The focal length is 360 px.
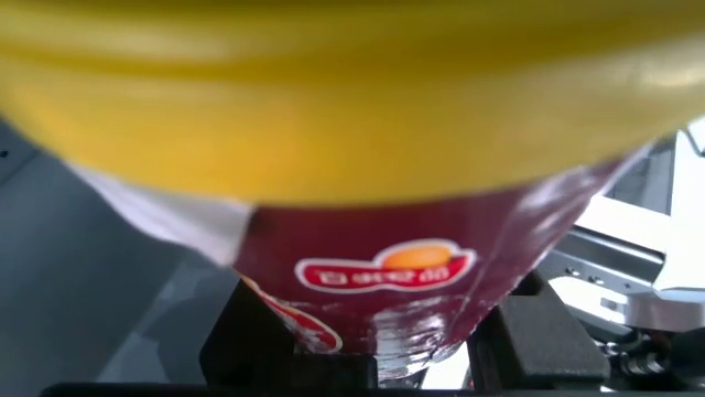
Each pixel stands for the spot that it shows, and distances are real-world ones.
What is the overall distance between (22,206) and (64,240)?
40 mm

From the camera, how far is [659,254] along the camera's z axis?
41.1 centimetres

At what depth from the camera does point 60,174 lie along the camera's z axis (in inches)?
10.22

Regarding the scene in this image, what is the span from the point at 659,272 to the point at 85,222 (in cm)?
56.5

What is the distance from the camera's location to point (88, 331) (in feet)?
0.721

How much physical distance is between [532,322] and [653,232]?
1.548ft

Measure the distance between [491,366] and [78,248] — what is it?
0.267 m

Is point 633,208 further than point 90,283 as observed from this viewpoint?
Yes

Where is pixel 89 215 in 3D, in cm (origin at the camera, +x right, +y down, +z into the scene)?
(-18.3, 0.9, 24.9)

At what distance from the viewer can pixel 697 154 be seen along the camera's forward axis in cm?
47.4

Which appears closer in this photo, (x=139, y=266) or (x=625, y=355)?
(x=139, y=266)

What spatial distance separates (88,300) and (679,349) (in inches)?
18.44

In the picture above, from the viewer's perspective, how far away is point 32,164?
0.259m

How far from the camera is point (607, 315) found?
1.269ft

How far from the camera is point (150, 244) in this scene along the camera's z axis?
0.808 ft

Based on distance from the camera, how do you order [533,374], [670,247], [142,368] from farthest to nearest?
[670,247] > [142,368] > [533,374]

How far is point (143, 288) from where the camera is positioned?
234mm

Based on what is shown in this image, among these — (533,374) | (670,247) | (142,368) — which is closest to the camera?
(533,374)

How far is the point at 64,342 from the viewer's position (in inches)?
8.49

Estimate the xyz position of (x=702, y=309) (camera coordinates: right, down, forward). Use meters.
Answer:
(0.339, 0.103, 0.345)

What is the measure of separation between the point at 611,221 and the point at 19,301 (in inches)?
22.00

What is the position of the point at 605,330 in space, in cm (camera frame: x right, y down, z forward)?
(27.2, 13.6, 38.2)

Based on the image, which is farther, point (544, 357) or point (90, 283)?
point (90, 283)
